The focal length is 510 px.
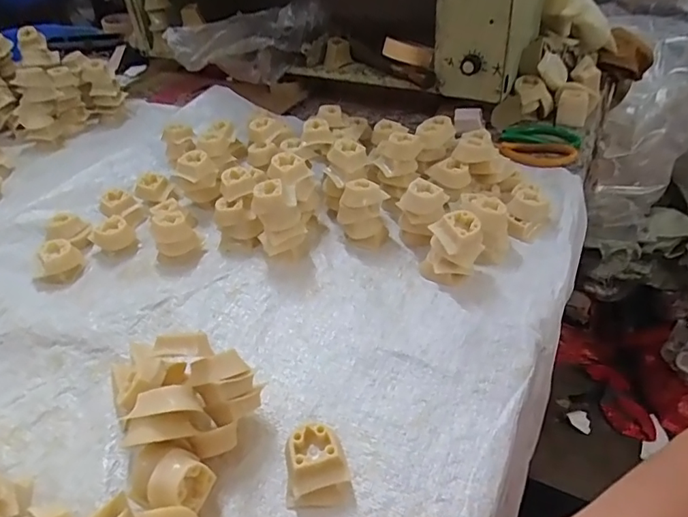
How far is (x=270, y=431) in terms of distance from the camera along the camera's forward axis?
1.264 ft

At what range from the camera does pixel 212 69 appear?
926 mm

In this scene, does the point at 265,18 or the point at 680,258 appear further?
the point at 680,258

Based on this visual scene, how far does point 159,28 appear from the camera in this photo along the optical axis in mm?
941

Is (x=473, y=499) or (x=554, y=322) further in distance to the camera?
(x=554, y=322)

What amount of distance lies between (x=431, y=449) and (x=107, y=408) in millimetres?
255

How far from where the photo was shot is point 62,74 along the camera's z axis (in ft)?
2.621

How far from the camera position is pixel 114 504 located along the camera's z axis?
0.319 metres

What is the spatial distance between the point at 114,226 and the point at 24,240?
0.412 ft

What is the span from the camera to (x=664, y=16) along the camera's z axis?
130.3 centimetres

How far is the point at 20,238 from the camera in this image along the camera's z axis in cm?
59.3

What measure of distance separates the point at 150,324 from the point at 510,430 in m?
0.321

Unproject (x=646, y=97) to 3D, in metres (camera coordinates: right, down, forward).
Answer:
(0.666, -0.354, 1.126)

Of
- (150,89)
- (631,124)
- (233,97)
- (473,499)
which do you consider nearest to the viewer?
(473,499)

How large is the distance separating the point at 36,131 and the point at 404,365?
0.693 metres

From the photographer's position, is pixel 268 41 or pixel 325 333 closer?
pixel 325 333

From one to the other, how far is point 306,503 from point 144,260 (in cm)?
33.4

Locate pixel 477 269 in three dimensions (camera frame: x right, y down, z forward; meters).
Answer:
(0.134, 0.011, 0.511)

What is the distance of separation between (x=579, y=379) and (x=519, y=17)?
2.931 feet

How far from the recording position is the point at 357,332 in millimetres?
453

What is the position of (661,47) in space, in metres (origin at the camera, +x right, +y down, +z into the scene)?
(0.705, -0.469, 1.138)

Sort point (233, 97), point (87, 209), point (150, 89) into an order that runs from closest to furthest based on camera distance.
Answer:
point (87, 209)
point (233, 97)
point (150, 89)

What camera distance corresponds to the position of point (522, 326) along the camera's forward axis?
444mm
